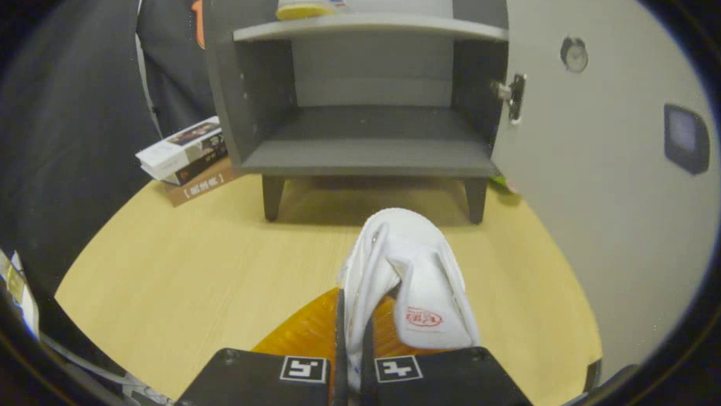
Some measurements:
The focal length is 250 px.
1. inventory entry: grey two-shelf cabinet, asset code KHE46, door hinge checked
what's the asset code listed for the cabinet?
KHE46
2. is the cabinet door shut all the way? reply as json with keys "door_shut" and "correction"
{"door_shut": false, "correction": "the cabinet door is swung open to the right"}
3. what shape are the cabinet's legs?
tapered, narrower at the bottom
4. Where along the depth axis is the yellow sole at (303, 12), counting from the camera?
Close to 0.197 metres.
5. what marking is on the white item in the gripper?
a red oval logo
